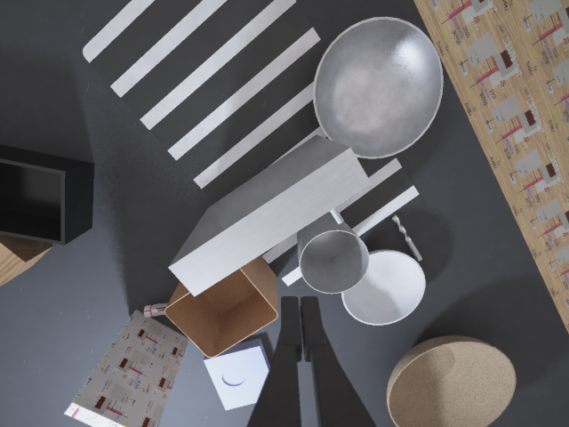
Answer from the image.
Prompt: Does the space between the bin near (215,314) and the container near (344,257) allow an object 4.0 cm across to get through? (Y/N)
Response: Y

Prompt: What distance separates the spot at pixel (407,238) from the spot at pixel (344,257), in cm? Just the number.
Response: 12.4

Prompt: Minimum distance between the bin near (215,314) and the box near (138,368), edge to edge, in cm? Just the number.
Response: 8.6

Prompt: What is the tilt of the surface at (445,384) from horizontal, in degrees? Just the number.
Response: 32

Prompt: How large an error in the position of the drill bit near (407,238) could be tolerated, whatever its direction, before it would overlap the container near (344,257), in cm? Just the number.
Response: 8.1

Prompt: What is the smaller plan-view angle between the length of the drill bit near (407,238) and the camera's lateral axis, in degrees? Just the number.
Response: 55

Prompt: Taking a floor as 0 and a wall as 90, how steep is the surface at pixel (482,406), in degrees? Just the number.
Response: 57

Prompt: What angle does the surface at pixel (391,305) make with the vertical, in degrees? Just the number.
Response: 44

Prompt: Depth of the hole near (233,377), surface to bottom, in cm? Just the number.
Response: 0.4

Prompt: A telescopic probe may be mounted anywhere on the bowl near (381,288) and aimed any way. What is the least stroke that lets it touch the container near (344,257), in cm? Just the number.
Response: 1.4

